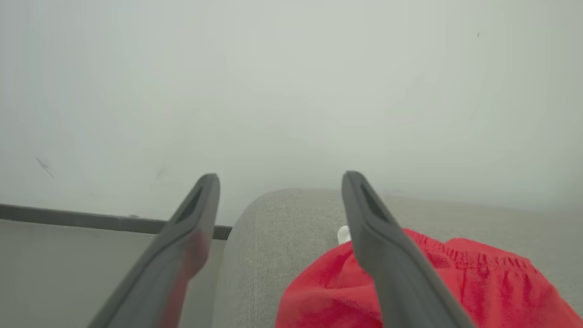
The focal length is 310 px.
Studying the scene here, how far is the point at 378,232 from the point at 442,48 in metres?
0.659

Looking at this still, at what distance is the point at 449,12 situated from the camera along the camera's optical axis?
602 millimetres

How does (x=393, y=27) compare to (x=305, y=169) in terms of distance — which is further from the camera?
(x=305, y=169)

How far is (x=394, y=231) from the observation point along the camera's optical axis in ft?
0.290

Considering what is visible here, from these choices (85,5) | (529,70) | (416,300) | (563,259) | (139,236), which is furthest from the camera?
(139,236)

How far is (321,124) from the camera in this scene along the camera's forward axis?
0.698m

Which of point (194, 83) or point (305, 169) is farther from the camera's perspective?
point (305, 169)

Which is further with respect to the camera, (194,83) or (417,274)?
(194,83)

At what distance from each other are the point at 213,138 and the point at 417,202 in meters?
0.431

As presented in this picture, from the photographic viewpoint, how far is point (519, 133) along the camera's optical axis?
76.1 cm

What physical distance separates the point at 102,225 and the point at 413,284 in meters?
0.886

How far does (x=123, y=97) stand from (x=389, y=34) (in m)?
0.544

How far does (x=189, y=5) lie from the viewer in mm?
547

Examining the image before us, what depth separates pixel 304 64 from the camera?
2.053 feet

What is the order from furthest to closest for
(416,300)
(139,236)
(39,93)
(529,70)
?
(139,236), (529,70), (39,93), (416,300)

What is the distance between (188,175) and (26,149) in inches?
14.69

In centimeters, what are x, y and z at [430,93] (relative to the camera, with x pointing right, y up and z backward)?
(29.2, 14.8, -68.5)

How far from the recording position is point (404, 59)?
2.104ft

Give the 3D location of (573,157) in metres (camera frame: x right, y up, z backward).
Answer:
(0.703, 0.016, -0.818)

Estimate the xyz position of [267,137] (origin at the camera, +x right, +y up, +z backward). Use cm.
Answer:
(-5.6, 5.8, -70.1)

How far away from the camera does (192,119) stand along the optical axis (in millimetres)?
659

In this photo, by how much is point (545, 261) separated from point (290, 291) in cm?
41.5

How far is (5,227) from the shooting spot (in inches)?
27.82
